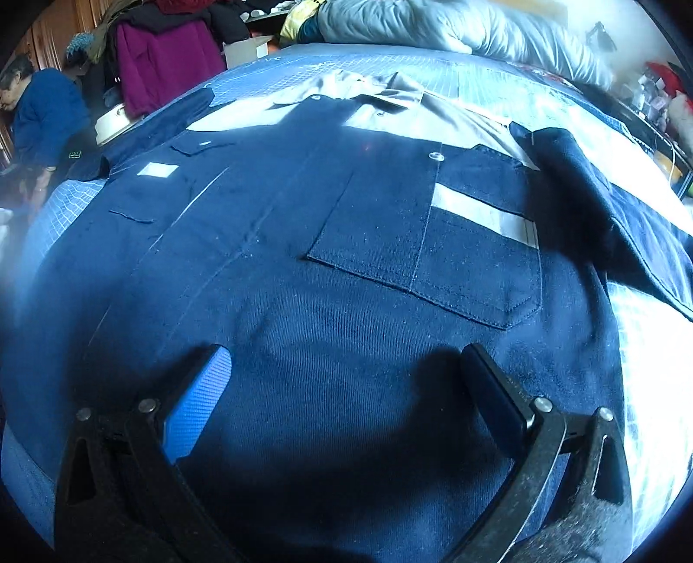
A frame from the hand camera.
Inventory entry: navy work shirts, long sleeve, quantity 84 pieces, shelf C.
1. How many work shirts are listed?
The entry lists 84 pieces.
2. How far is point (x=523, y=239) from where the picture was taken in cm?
13.6
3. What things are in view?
A navy garment with a chest pocket, a bed, a light blue puffy cover, hanging clothes, a person at the left, a cluttered surface at the right and two gripper jaws.
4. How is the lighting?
It is uneven, with bright light across the bed and the top of the garment and darker shadows near the gripper.
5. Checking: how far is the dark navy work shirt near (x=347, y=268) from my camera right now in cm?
13.5
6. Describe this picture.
A gripper is held over a navy long-sleeved garment spread out on a bed, with a person and hanging clothes in the background.
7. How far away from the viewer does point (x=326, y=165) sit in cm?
19.0
